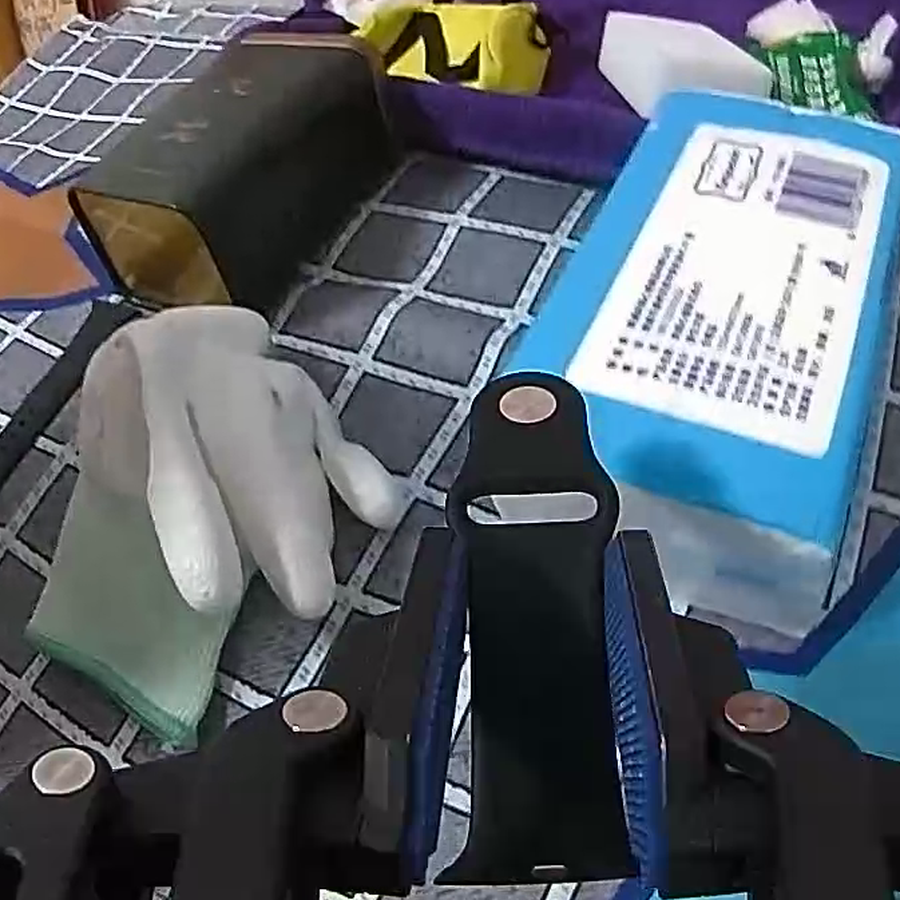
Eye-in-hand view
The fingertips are 8.7 cm off the bed.
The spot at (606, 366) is 5.5 cm above the bed.
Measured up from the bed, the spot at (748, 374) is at 5.6 cm.
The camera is 20.7 cm above the bed.
